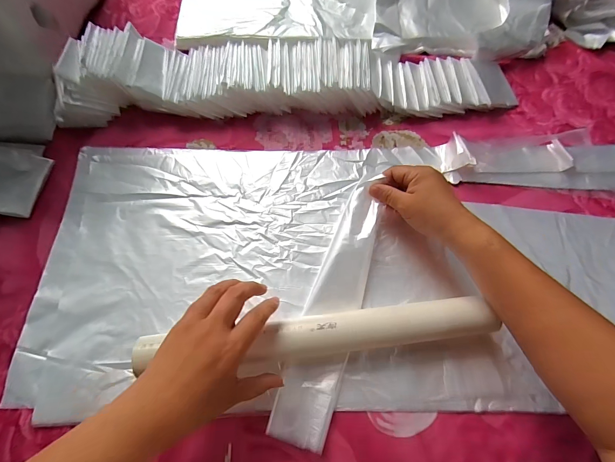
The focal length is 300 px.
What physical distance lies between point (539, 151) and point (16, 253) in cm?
67.2

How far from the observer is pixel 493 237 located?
0.281 metres

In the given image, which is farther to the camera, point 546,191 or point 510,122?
point 510,122

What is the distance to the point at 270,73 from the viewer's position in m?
0.410

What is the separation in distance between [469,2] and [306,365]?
61.7 centimetres

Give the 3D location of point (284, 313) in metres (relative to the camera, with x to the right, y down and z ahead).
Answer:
(-0.025, 0.091, 0.333)

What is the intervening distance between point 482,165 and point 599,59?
0.306 meters

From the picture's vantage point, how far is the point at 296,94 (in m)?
0.402

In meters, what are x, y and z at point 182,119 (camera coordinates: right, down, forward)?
(-0.179, -0.160, 0.432)

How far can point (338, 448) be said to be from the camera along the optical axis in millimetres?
291

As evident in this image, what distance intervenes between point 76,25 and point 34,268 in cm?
36.6

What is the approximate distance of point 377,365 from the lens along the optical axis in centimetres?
31.5

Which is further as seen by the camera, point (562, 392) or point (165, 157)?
point (165, 157)

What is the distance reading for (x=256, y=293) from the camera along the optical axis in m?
0.276

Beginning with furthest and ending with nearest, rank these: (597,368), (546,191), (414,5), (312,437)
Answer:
1. (414,5)
2. (546,191)
3. (312,437)
4. (597,368)

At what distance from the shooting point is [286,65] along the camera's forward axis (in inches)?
16.28

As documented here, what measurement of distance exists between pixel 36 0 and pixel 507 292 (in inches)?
25.14

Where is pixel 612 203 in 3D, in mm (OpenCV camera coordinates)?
(394, -35, 390)

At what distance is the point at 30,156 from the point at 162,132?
15.8cm

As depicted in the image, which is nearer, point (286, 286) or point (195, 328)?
point (195, 328)

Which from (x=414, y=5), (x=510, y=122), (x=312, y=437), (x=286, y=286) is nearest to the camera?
(x=312, y=437)

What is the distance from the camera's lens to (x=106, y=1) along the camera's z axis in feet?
1.665

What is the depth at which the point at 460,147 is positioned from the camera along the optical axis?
0.383 m
